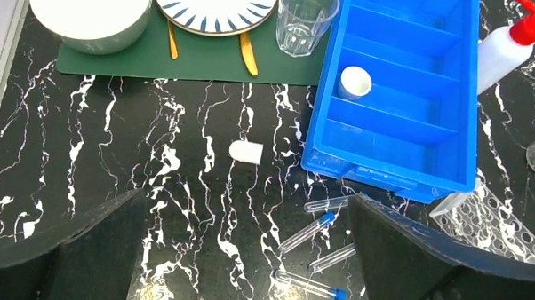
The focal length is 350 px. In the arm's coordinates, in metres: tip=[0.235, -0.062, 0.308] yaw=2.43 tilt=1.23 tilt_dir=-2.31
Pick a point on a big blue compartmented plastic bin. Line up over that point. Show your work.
Big blue compartmented plastic bin: pixel (395, 169)
Spot straight below the gripper: (228, 256)
Offset right in the picture ≈ 0.187 m
Offset up in the picture ≈ 0.094 m
Picture right, in the arm's axes = (cos(yaw), sin(yaw)) = (cos(2.43), sin(2.43)) = (-0.757, 0.653)
Picture up, in the arm's axes = (-sin(yaw), cos(yaw)) = (-0.653, -0.757)
Move = offset right × picture right + offset up × picture up = 0.187 × (-0.757, 0.653) + 0.094 × (-0.653, -0.757) = (-0.203, 0.051) m
Target = tip + move = (0.235, -0.062) + (-0.203, 0.051) = (0.032, -0.011) m
Distance to move = √((-0.203)² + 0.051²) = 0.209 m
Lined up before moving (within 0.02 m)? 0.209 ≥ 0.02, so no
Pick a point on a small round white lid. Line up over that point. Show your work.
Small round white lid: pixel (355, 81)
Spot straight below the gripper: (228, 256)
Offset right in the picture ≈ 0.168 m
Offset up in the picture ≈ 0.237 m
Picture right, in the arm's axes = (cos(yaw), sin(yaw)) = (cos(2.43), sin(2.43)) = (-0.757, 0.653)
Picture up, in the arm's axes = (-sin(yaw), cos(yaw)) = (-0.653, -0.757)
Move = offset right × picture right + offset up × picture up = 0.168 × (-0.757, 0.653) + 0.237 × (-0.653, -0.757) = (-0.282, -0.070) m
Target = tip + move = (0.235, -0.062) + (-0.282, -0.070) = (-0.047, -0.132) m
Distance to move = √((-0.282)² + (-0.070)²) = 0.291 m
Lined up before moving (within 0.02 m)? 0.291 ≥ 0.02, so no
